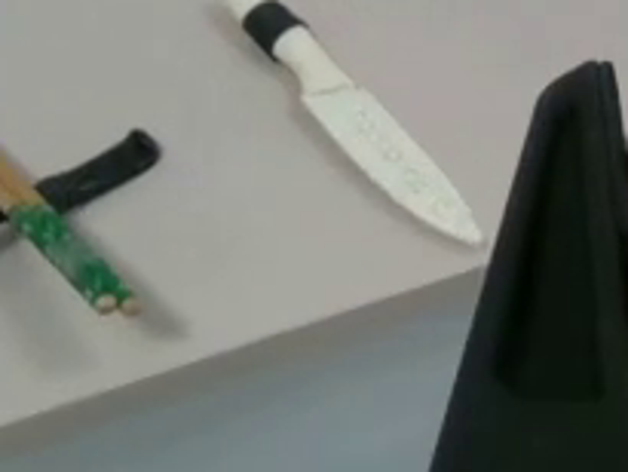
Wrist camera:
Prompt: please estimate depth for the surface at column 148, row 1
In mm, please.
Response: 551

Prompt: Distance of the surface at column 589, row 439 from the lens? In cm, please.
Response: 7.2

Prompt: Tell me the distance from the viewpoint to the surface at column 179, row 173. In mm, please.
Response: 459

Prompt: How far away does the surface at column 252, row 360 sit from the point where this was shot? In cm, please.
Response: 39.9

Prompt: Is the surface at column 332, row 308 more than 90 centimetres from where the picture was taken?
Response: Nope

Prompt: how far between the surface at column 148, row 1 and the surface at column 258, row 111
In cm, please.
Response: 11.4

